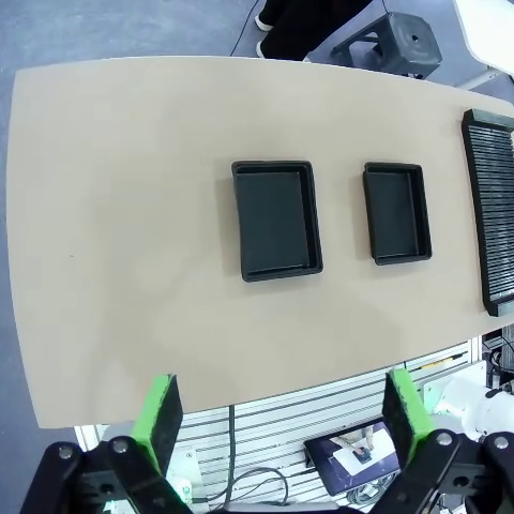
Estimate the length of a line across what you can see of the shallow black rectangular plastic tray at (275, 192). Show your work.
Real span ≈ 12.9 cm
Edges: (239, 222), (316, 215)
Apparent span = √((316 - 239)² + (222 - 215)²) = 77 px
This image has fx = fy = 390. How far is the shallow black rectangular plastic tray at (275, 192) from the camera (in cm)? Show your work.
Distance = focal length × real span / apparent span = 390 × 12.9 / 77 = 65.3 cm
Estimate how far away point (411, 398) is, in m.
0.124
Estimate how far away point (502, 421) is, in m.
0.739
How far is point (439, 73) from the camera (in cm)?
195.1
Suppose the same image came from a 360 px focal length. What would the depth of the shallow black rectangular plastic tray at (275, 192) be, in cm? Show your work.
Distance = focal length × real span / apparent span = 360 × 12.9 / 77 = 60.3 cm
